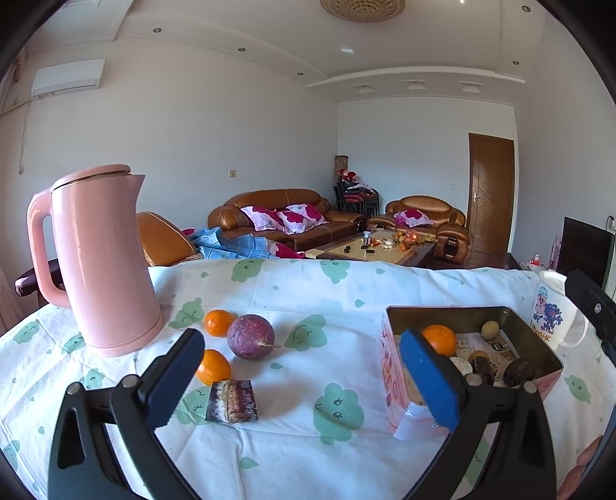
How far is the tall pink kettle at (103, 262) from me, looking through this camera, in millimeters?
About 203 millimeters.
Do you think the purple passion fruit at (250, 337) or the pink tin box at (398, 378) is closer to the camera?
The pink tin box.
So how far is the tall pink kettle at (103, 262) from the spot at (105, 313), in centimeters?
About 6.3 centimeters.
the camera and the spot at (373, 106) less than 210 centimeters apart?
Nope.
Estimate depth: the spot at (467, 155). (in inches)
About 118.8 inches.
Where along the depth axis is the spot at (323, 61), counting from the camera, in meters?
About 2.520 meters.
